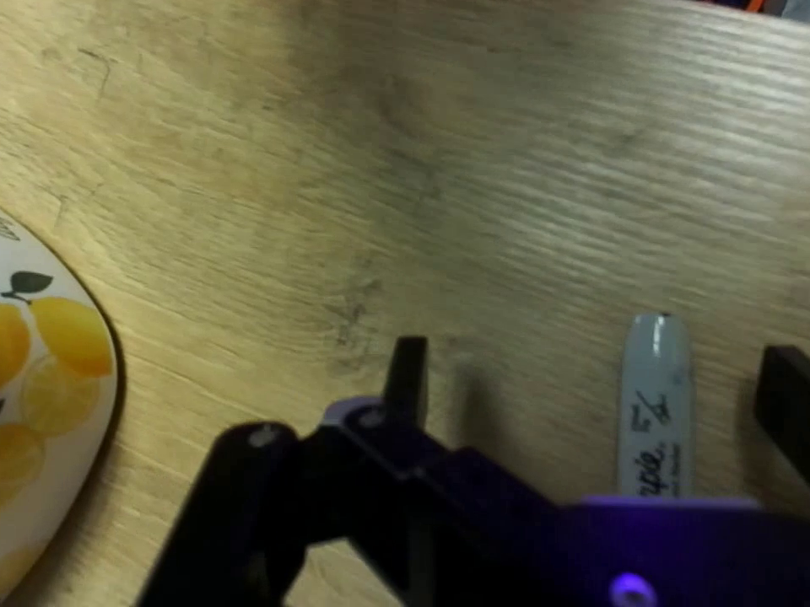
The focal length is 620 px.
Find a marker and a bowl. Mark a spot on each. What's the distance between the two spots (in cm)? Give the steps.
Marker: at (656, 420), depth: about 17.1 cm
Bowl: at (18, 378), depth: about 19.5 cm
Difference in the image plane: about 19.4 cm
Depth difference = 19.5 - 17.1 = 2.4 cm
Total distance = sqrt(difference in the image plane^2 + depth difference^2) = sqrt(19.4^2 + 2.4^2) = 19.5 cm
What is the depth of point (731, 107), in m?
0.18
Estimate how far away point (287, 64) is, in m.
0.23
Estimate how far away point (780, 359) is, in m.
0.15
